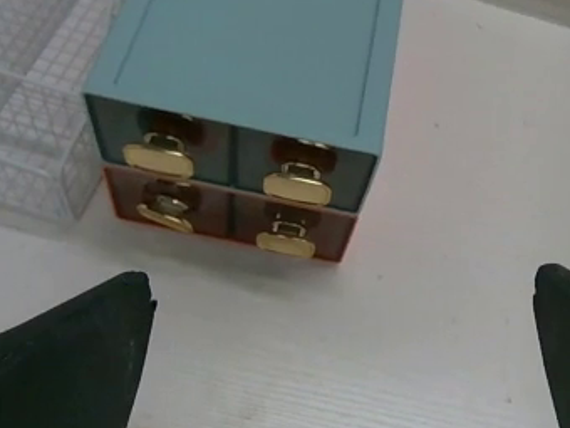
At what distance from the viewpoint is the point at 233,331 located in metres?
0.46

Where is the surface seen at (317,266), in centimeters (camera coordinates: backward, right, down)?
(-48.4, 2.5, 3.8)

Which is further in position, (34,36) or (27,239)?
(34,36)

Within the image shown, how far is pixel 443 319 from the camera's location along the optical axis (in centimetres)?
47.1

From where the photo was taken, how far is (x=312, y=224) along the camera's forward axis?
0.43 m

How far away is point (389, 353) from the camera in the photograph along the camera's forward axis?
45.6 cm

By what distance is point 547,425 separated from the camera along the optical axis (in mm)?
439

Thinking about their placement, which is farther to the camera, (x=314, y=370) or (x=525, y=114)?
(x=525, y=114)

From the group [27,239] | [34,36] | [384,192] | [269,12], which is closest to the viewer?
[269,12]

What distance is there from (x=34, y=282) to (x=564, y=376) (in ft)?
1.32

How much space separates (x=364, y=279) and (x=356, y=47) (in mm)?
172

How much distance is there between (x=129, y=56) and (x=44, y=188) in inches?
6.40

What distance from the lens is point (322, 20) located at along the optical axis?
401 millimetres

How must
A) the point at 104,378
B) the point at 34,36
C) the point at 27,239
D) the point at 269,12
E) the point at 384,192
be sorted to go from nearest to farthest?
the point at 104,378, the point at 269,12, the point at 27,239, the point at 384,192, the point at 34,36

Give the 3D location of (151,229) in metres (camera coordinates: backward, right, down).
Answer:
(-0.487, -0.093, 0.010)

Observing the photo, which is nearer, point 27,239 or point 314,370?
point 314,370

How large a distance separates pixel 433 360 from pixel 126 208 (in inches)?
9.28

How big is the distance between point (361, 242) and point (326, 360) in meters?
0.09

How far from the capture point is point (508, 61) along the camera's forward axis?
60.1 centimetres

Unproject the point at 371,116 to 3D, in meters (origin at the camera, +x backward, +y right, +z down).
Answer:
(-0.367, 0.049, -0.054)

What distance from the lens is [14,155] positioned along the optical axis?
1.664 feet

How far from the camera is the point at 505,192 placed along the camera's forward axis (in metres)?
0.53

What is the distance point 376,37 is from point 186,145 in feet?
0.42
